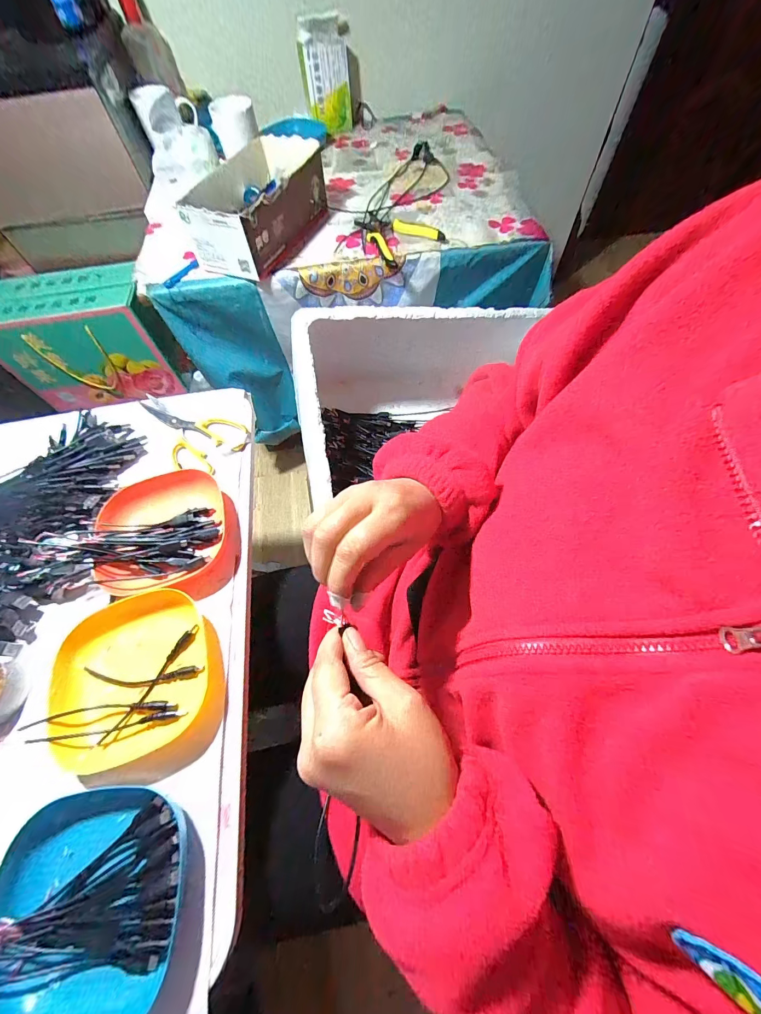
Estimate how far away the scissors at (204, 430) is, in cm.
48.0
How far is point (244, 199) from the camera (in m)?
0.57
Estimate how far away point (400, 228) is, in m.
0.64
